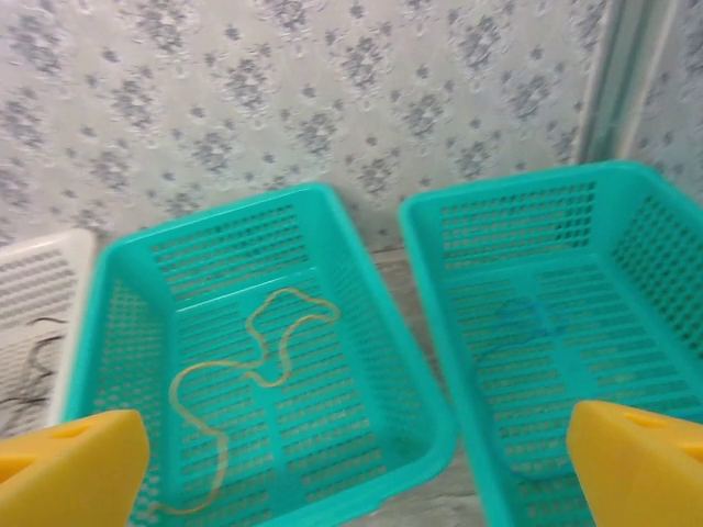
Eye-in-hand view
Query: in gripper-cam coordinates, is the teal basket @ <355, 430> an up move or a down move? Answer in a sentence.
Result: In this camera frame, the fingers aim at the teal basket @ <355, 430> once they move down.
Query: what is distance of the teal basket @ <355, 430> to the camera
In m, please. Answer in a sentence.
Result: From the lens, the teal basket @ <355, 430> is about 0.380 m away.
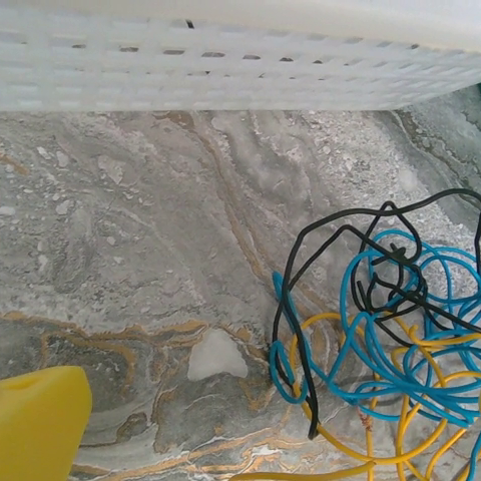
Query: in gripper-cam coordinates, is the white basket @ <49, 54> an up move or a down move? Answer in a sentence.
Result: In this camera frame, the fingers aim at the white basket @ <49, 54> once they move up.
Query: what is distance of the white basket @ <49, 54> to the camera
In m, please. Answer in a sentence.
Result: From the lens, the white basket @ <49, 54> is about 0.085 m away.
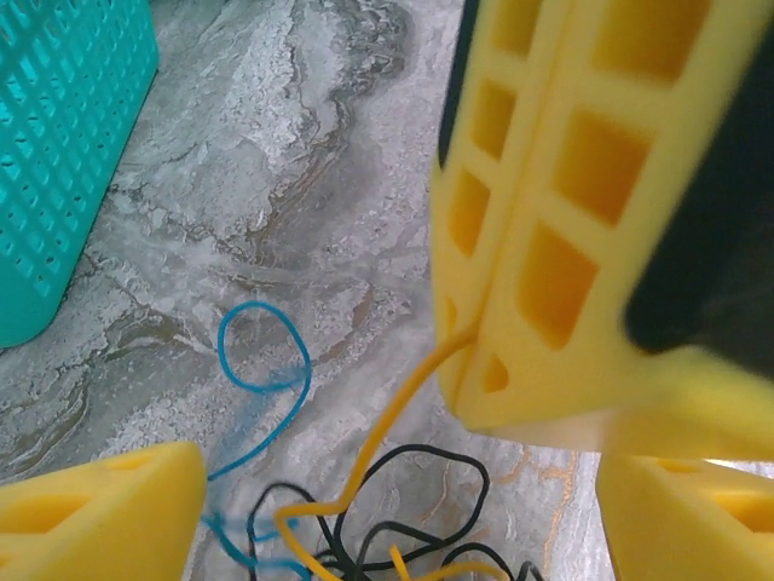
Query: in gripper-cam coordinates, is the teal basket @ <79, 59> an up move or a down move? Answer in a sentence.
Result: In this camera frame, the fingers aim at the teal basket @ <79, 59> once they move up.
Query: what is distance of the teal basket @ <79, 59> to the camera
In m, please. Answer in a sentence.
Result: From the lens, the teal basket @ <79, 59> is about 0.192 m away.
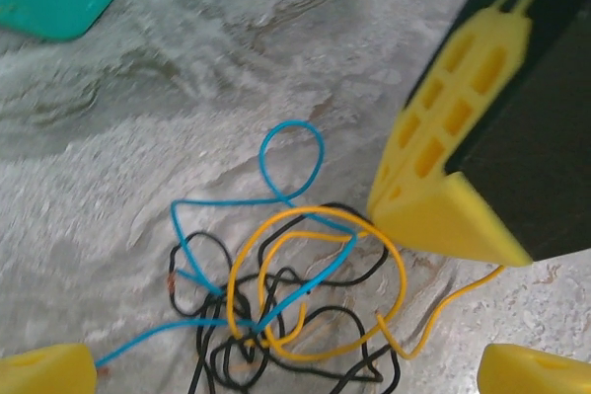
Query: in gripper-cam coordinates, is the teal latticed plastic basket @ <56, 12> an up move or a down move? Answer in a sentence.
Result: In this camera frame, the fingers aim at the teal latticed plastic basket @ <56, 12> once they move up.
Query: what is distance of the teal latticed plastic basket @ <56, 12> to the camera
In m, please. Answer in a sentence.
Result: From the lens, the teal latticed plastic basket @ <56, 12> is about 0.174 m away.
